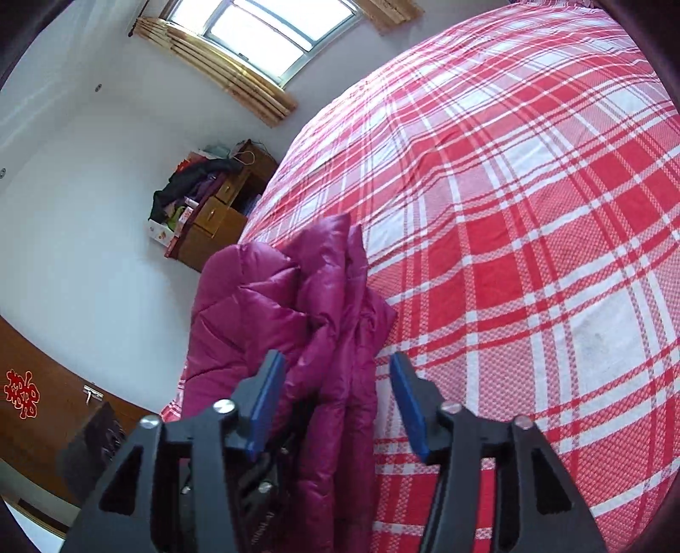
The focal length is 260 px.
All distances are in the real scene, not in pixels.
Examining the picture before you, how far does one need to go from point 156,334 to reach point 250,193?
1.50 m

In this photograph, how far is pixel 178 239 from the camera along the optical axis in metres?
1.72

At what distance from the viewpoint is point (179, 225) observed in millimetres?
1569

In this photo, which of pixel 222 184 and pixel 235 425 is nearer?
pixel 235 425

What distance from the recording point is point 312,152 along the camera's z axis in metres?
0.74

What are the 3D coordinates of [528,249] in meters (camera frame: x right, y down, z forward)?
(0.151, -0.032, 0.158)

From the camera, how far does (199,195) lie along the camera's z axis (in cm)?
172.9

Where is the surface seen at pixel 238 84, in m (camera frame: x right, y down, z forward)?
(-0.812, -1.781, 1.617)

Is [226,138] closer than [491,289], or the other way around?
[491,289]

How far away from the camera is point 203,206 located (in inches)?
65.95

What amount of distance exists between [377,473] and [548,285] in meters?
0.19

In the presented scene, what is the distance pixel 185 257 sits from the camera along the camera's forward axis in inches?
76.53

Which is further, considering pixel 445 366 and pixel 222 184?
pixel 222 184

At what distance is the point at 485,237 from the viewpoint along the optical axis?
0.631 feet

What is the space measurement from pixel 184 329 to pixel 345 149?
2.02 m

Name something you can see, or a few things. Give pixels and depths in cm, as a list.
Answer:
- red-and-white plaid sheet (531, 212): 16.5 cm

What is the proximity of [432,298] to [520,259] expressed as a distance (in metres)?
0.08

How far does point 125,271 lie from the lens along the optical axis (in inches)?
65.23
